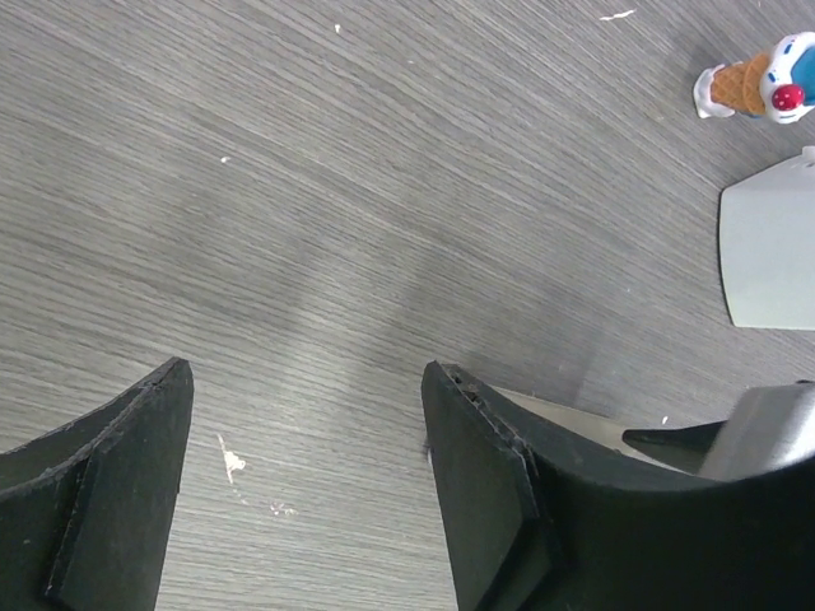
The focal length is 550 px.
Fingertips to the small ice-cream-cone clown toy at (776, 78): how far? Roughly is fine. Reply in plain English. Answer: Approximately 11in.
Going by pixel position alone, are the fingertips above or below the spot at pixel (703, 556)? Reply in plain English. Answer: In the picture, the fingertips are above the spot at pixel (703, 556).
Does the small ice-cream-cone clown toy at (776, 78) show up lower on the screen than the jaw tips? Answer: No.
